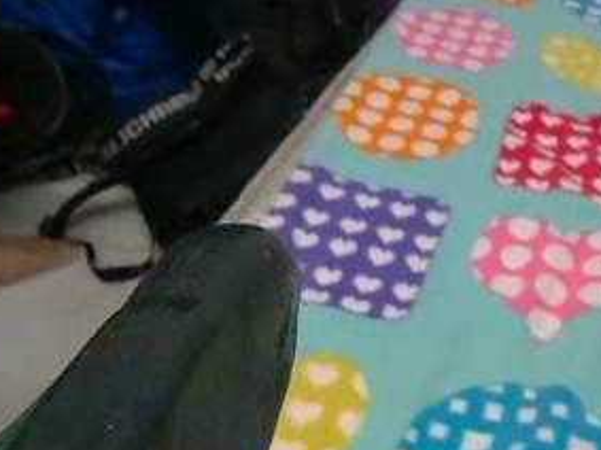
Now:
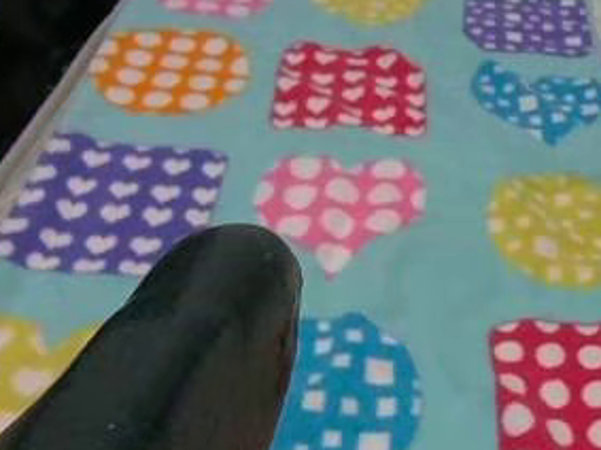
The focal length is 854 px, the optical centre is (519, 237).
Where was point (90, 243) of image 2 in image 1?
[317, 273]
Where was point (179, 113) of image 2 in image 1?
[410, 158]
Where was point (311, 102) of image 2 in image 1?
[534, 163]
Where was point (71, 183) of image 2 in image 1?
[306, 213]
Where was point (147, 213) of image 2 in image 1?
[372, 252]
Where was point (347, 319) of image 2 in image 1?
[553, 391]
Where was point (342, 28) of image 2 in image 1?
[570, 93]
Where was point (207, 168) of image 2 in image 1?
[430, 216]
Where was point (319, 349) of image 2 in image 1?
[523, 417]
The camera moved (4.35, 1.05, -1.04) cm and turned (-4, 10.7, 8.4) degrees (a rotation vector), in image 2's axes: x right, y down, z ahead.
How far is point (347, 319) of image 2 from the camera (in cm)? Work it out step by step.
Match in image 1: (553, 391)
Lens distortion: small
With the camera's turn undone = (553, 391) rotated by (4, -10.7, -8.4) degrees = (411, 336)
Disparity in x = 411 - 347 = 64 px
Pixels from centre = 411 - 519 = -108 px
Depth = (focal length · move right - pixels from centre · move ahead) / disparity = (854 · 4.35 - (-108) · (-1.04)) / 64 = (3714.9 - 112.32) / 64 = 3602.58 / 64 = 56.3 cm
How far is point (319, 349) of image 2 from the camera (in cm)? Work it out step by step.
Match in image 1: (523, 417)
Lens distortion: small
With the camera's turn undone = (523, 417) rotated by (4, -10.7, -8.4) degrees = (385, 367)
Disparity in x = 385 - 319 = 66 px
Pixels from centre = 385 - 519 = -134 px
Depth = (focal length · move right - pixels from centre · move ahead) / disparity = (854 · 4.35 - (-134) · (-1.04)) / 66 = (3714.9 - 139.36) / 66 = 3575.54 / 66 = 54.2 cm
